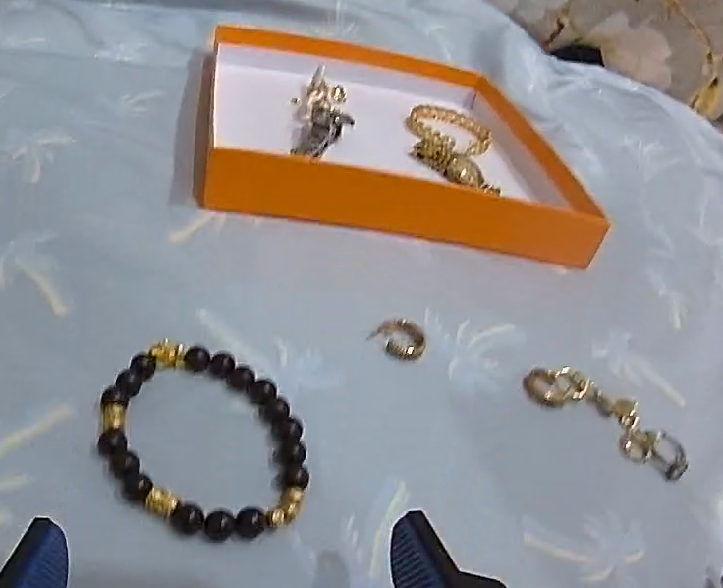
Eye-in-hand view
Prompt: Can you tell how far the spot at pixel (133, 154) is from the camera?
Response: 28.3 cm from the camera.

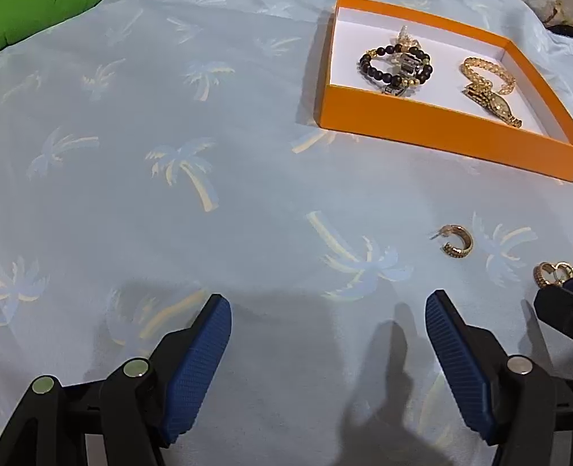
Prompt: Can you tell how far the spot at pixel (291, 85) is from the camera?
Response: 23.5 cm from the camera.

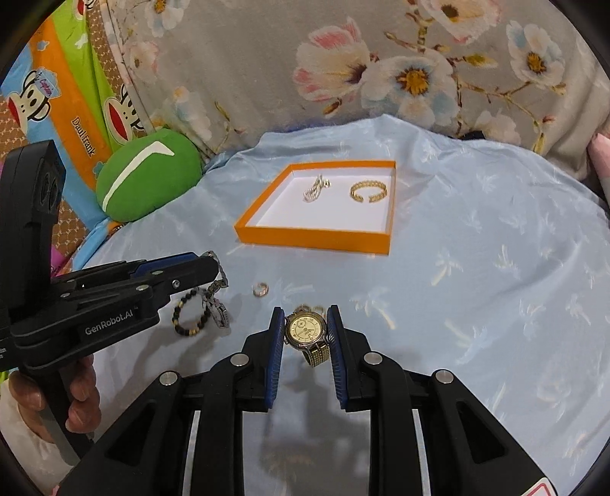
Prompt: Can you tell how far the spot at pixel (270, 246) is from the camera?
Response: 31.6 cm from the camera.

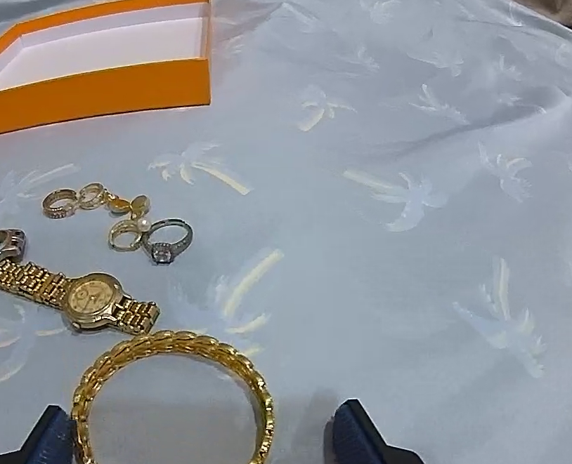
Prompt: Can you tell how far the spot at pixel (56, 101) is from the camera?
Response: 23.9 cm from the camera.

